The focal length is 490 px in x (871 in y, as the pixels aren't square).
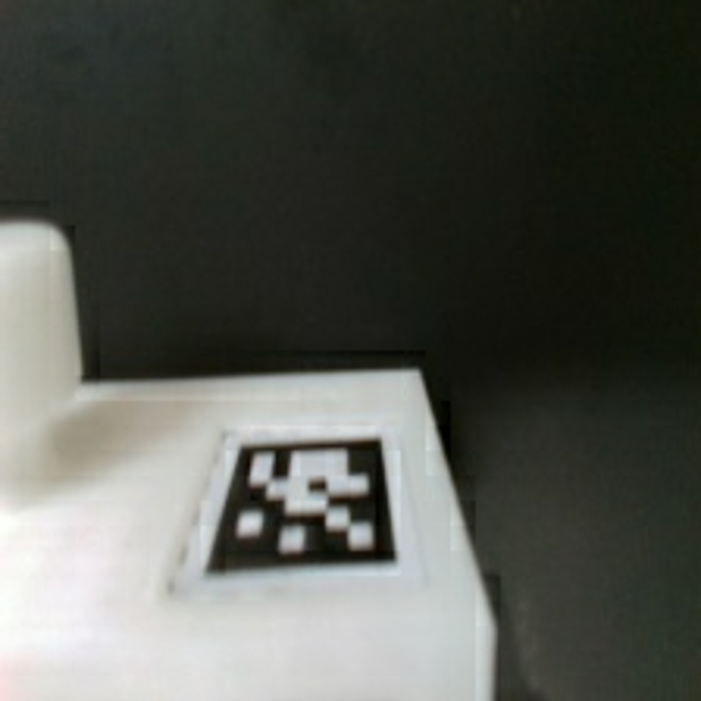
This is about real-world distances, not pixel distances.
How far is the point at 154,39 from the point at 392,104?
1.59 inches

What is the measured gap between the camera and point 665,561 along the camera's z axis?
9.6 centimetres

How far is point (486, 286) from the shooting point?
89 millimetres

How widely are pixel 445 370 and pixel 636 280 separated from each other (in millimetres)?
35

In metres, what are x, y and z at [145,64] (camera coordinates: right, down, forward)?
(-0.035, -0.027, 0.084)

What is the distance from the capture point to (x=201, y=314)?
3.55 inches

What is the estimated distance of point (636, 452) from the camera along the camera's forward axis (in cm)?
9.3

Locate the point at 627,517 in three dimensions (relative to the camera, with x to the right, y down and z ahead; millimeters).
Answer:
(52, 19, 95)

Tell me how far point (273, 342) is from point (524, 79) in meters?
0.051

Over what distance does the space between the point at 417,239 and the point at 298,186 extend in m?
0.022

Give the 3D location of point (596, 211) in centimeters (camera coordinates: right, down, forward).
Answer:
(4.2, -1.3, 8.7)

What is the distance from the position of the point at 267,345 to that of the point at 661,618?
0.272 feet

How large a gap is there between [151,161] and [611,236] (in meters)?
0.081

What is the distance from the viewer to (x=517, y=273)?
0.088 m

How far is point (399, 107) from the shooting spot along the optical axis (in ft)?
0.277

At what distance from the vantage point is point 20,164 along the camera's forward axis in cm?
8.7

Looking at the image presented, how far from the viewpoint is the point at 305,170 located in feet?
0.283

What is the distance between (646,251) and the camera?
87mm
